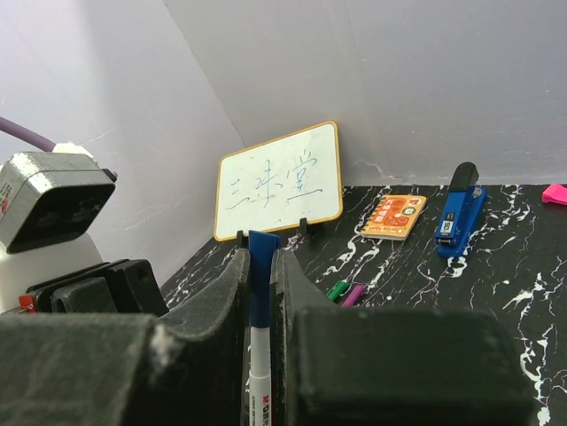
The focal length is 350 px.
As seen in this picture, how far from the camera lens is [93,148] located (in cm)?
69.1

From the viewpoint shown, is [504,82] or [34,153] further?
[504,82]

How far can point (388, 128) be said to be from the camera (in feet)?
2.082

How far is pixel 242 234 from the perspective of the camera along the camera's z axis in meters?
0.711

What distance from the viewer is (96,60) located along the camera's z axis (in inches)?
26.93

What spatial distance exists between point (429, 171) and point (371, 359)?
660 millimetres

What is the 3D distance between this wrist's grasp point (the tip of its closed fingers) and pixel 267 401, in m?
0.066

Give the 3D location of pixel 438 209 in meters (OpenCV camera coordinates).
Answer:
(0.248, -0.010, 0.556)

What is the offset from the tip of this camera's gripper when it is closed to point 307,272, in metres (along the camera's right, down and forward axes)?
(0.047, 0.075, 0.427)

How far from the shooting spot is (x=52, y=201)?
14.6 cm

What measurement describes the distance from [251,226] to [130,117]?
34.6 cm

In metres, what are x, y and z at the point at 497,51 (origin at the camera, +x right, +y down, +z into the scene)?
(0.284, -0.219, 0.458)

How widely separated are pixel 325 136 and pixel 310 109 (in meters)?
0.074

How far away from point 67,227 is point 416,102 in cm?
55.1

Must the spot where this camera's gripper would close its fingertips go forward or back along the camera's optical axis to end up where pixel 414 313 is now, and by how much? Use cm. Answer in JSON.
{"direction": "back", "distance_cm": 11.4}

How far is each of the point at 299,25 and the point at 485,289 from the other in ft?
1.696

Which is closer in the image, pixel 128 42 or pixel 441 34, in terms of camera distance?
pixel 441 34

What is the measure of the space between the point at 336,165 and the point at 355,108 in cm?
11.2

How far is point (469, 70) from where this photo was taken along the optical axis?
1.616ft

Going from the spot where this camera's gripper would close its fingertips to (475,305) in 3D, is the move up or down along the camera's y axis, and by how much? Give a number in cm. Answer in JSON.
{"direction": "down", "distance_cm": 8.5}

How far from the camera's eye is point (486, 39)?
0.458 meters

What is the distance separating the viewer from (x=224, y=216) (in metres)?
0.768

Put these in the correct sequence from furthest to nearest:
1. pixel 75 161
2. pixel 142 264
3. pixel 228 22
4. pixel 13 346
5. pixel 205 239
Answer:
1. pixel 205 239
2. pixel 228 22
3. pixel 142 264
4. pixel 75 161
5. pixel 13 346

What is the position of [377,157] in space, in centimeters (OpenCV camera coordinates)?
(18.6, -11.6, 69.0)

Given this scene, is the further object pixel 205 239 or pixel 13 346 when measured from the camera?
pixel 205 239

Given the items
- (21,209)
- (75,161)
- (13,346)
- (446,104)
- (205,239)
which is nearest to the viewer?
(13,346)

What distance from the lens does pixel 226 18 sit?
70.0cm
